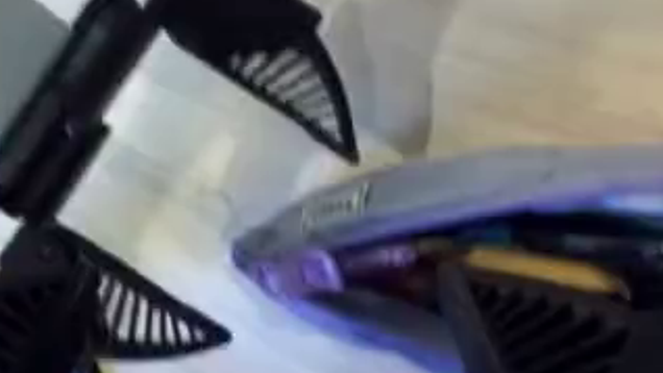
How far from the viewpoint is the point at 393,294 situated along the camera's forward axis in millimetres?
301

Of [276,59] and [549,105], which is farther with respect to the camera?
[549,105]

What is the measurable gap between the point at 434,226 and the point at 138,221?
0.835 feet

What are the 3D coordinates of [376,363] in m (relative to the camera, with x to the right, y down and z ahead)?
(0.022, 0.091, 0.390)

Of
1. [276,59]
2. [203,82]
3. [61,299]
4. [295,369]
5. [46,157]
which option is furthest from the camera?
[203,82]

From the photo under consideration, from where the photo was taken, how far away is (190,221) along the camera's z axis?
18.18 inches

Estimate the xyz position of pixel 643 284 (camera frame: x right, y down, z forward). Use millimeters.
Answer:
(110, 35, 282)

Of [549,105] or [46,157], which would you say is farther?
[549,105]

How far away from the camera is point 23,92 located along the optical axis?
0.273m

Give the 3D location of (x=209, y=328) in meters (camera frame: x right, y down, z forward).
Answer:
(-0.053, 0.061, 0.325)

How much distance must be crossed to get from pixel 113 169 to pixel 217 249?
10.6 cm

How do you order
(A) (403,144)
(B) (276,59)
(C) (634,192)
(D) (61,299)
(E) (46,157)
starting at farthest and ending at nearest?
(A) (403,144) → (B) (276,59) → (E) (46,157) → (C) (634,192) → (D) (61,299)

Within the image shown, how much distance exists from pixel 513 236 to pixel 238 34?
5.22 inches

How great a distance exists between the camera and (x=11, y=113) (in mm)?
273

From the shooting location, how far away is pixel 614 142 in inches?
13.00

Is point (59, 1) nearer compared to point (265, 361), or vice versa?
point (265, 361)

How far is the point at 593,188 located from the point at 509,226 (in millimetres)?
61

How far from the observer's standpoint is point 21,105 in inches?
10.78

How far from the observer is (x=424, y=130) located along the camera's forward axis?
1.237 feet

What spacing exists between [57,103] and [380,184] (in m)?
0.136

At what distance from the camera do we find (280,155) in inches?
16.73

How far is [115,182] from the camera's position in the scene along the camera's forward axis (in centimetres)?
50.0

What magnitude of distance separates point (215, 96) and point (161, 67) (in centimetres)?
5.1
